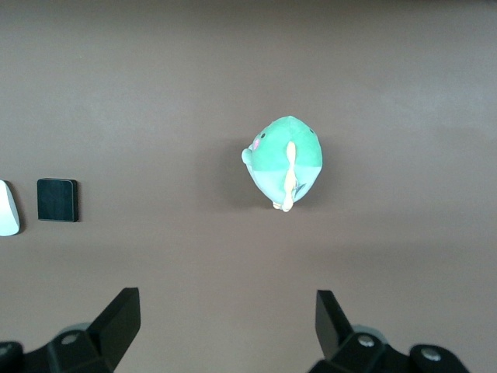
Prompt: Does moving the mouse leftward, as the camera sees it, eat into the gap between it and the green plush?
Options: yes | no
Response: no

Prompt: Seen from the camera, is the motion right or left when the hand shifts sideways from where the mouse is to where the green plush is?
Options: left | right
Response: right

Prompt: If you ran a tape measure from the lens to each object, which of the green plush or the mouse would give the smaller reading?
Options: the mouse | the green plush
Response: the green plush

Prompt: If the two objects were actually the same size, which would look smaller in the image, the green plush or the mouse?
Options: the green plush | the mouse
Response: the mouse

